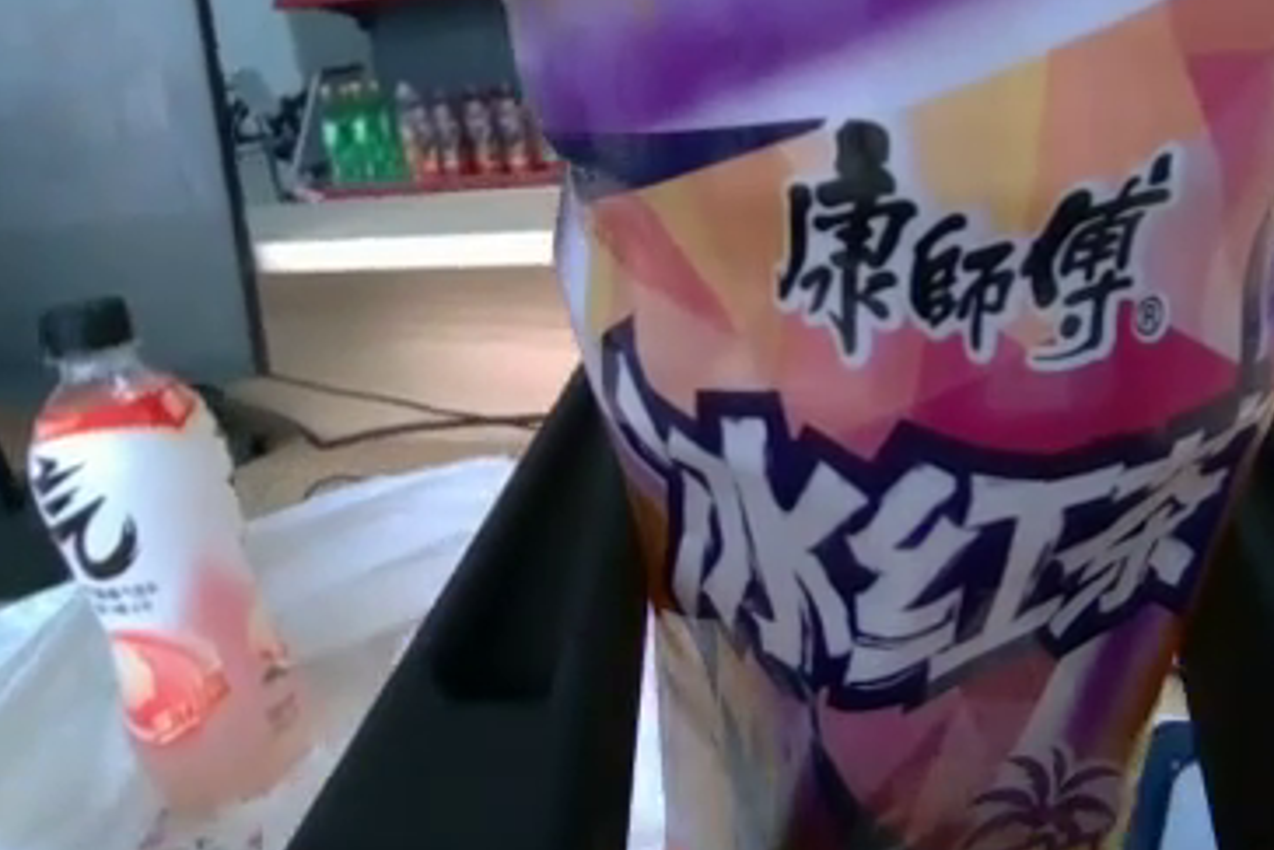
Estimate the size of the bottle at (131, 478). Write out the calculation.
Real size ~ 19.9 cm
Edges: (62, 309), (260, 792)
Size in the image = sqrt((260 - 62)**2 + (792 - 309)**2) = 522 px
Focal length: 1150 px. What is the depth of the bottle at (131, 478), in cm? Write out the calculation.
Depth = focal length * real size / size in the image = 1150 * 19.9 / 522 = 43.8 cm
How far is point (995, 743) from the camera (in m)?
0.091
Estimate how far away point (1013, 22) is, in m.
0.062
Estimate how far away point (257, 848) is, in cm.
42.7
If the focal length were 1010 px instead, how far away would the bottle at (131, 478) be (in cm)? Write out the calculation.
Depth = focal length * real size / size in the image = 1010 * 19.9 / 522 = 38.5 cm
